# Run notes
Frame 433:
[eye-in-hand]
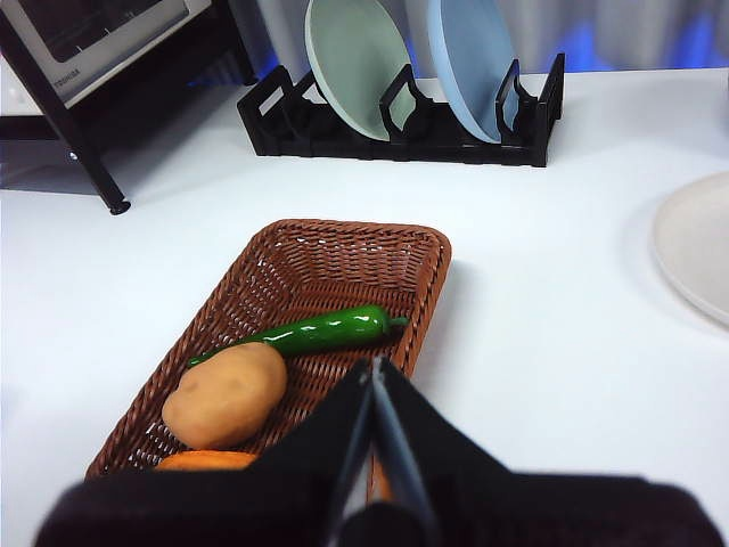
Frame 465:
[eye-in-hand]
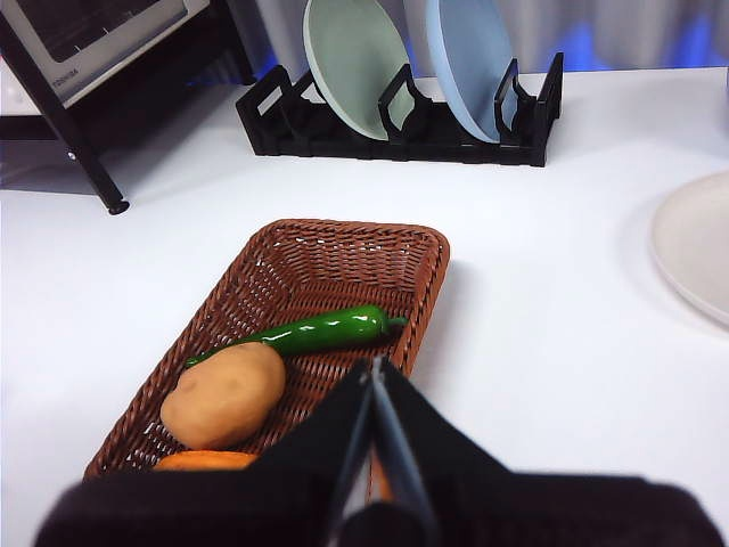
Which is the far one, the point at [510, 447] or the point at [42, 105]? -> the point at [42, 105]
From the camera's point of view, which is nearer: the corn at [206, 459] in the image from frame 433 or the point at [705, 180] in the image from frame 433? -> the corn at [206, 459] in the image from frame 433
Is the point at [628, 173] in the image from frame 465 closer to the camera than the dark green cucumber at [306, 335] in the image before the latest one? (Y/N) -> N
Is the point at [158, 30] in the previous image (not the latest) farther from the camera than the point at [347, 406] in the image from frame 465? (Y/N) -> Y
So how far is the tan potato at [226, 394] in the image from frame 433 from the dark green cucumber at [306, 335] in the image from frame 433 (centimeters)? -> 9 cm
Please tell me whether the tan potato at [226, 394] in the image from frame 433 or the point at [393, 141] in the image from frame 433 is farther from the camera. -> the point at [393, 141] in the image from frame 433
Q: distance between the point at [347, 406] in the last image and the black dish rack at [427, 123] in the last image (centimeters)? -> 62 cm
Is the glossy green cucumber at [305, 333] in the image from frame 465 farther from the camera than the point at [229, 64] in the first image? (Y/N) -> N
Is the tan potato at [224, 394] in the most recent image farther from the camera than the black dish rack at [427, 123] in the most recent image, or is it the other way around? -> the black dish rack
